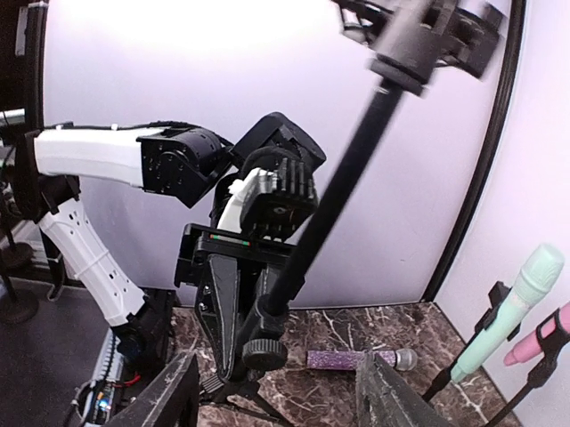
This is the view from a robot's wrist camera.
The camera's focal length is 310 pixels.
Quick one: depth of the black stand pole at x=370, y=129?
~9.3 cm
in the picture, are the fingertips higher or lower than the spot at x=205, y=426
higher
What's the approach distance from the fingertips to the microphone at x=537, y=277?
~11.8 cm
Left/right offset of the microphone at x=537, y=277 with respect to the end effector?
26.8 cm right
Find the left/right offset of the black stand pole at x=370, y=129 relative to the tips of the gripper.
3.0 cm right
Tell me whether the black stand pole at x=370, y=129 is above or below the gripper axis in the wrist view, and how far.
7.2 cm up
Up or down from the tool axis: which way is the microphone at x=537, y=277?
down
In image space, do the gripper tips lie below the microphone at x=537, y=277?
yes
